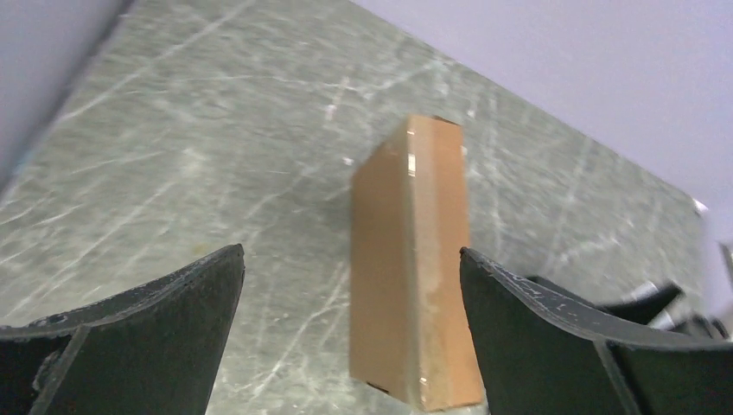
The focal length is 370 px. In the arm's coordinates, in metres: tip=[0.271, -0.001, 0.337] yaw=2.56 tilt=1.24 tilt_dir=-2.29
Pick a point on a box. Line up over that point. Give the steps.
Box: pixel (411, 345)
Spot straight below the gripper: (251, 305)
Offset right in the picture ≈ 0.113 m
Offset up in the picture ≈ -0.038 m
Picture right, in the arm's axes = (cos(yaw), sin(yaw)) = (cos(2.56), sin(2.56)) = (-0.836, 0.549)
Picture up, in the arm's axes = (-sin(yaw), cos(yaw)) = (-0.549, -0.836)
Move = offset right * picture right + offset up * picture up = 0.113 * (-0.836, 0.549) + (-0.038) * (-0.549, -0.836) = (-0.074, 0.094) m
New position = tip + move = (0.271, -0.001) + (-0.074, 0.094) = (0.197, 0.093) m
Length of the move = sqrt((-0.074)^2 + 0.094^2) = 0.120 m
Lined up before moving (within 0.02 m)? 0.120 >= 0.02, so no
